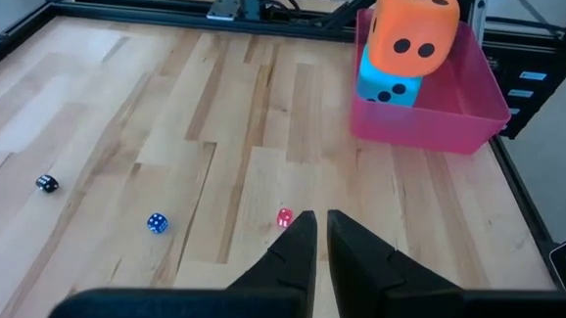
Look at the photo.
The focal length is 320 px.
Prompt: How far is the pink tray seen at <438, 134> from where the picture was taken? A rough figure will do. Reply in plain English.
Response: The z-distance from the camera to the pink tray seen at <438, 134> is 0.39 metres.

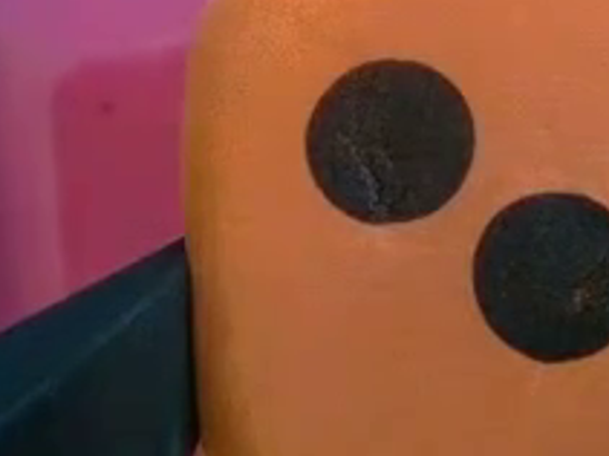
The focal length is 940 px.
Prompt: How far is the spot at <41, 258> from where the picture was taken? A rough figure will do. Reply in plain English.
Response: The z-distance from the camera to the spot at <41, 258> is 0.29 metres.

